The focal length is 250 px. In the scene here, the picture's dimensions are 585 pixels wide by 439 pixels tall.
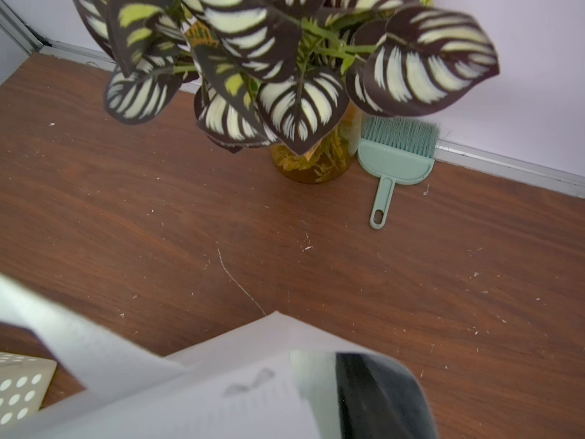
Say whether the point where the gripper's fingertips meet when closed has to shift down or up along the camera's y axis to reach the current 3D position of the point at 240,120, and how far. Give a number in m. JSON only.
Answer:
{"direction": "up", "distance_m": 0.102}

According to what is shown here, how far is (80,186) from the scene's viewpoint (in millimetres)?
409

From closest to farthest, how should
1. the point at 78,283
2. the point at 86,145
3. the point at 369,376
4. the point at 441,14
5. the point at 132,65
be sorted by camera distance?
the point at 369,376 < the point at 441,14 < the point at 132,65 < the point at 78,283 < the point at 86,145

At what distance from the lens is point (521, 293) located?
1.025 ft

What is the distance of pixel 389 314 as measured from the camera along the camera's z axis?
0.31 meters

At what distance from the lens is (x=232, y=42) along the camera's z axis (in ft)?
0.41

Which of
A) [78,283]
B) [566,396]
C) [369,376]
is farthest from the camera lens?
[78,283]

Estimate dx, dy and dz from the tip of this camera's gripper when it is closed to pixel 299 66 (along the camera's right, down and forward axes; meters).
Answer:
(0.001, -0.139, 0.058)

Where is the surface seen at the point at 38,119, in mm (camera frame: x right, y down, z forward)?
(-465, -170, 468)

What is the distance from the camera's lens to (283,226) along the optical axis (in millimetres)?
365

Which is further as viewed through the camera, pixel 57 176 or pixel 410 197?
pixel 57 176

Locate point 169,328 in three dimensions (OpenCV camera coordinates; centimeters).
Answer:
(-15.6, 12.9, 31.6)

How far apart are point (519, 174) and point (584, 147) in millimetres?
74

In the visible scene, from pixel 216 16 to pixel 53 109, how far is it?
1.842ft

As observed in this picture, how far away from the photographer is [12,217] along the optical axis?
0.39m

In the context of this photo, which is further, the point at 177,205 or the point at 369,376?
the point at 177,205

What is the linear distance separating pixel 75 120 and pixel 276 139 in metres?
0.52

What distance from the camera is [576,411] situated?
0.853 ft

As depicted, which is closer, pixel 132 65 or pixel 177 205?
pixel 132 65

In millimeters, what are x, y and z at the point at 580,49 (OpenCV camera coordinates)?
(297, -165, 244)

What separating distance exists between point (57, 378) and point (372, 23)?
0.45 metres

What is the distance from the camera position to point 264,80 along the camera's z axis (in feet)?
0.47

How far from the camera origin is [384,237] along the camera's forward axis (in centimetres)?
35.1

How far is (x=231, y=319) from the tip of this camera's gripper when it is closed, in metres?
0.25

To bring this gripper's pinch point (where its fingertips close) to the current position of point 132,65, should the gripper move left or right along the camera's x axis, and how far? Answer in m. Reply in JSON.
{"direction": "left", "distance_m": 0.103}

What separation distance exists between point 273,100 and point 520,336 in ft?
1.26

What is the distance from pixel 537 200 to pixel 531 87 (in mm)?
168
